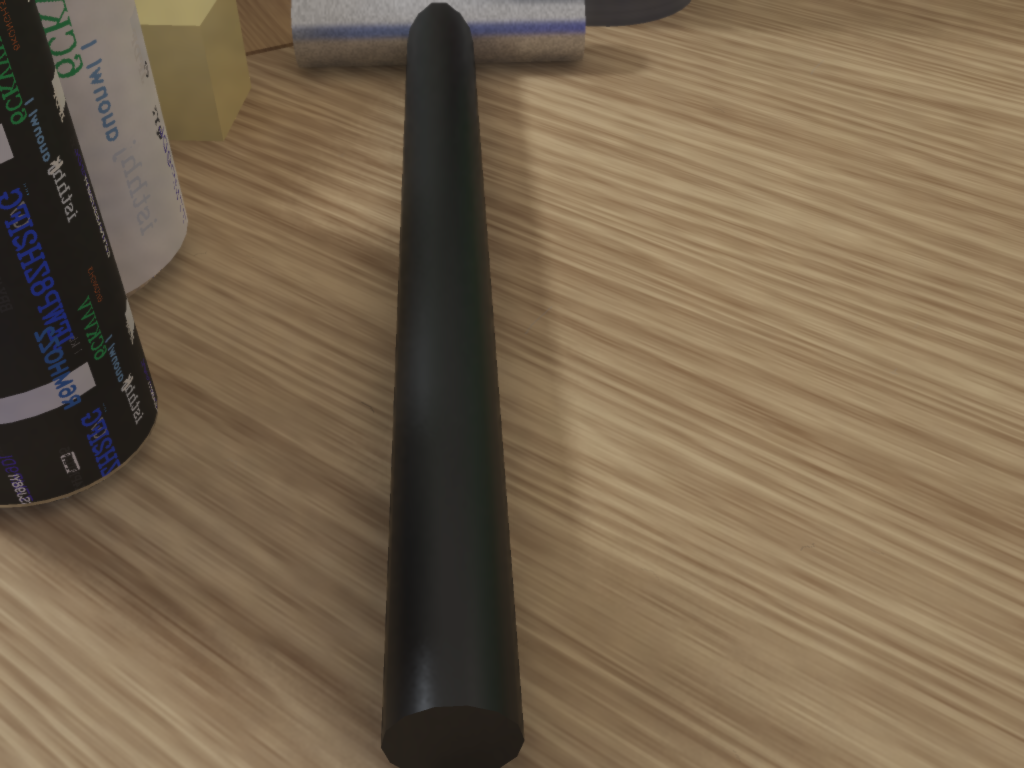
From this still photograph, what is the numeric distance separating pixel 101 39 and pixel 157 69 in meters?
0.099

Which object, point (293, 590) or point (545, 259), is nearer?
point (293, 590)

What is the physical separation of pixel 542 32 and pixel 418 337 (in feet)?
0.636

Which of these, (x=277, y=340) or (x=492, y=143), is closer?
(x=277, y=340)

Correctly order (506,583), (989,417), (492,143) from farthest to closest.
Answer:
(492,143) > (989,417) > (506,583)

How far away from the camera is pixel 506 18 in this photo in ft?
1.283

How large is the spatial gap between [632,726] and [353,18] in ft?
0.950

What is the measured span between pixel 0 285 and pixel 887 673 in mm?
188

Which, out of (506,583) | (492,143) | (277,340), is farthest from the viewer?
(492,143)

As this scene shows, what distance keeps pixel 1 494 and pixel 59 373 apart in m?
0.035

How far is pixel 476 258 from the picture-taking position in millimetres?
274

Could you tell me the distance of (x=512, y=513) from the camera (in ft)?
0.778

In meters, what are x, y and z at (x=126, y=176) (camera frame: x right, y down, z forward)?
(-0.101, -0.055, 0.273)

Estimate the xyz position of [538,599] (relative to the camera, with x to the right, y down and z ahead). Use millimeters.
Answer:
(6, 45, 219)

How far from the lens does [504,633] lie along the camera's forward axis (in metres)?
0.189

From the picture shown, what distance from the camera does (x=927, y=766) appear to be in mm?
192

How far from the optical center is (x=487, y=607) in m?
0.190

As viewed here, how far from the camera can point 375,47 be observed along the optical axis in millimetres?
393

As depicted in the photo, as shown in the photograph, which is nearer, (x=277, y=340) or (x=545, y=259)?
(x=277, y=340)

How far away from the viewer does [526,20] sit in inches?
15.41

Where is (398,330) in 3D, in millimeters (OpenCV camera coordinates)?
(-28, -13, 259)

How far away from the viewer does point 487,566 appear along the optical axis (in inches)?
7.75

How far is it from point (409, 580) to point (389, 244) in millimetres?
147
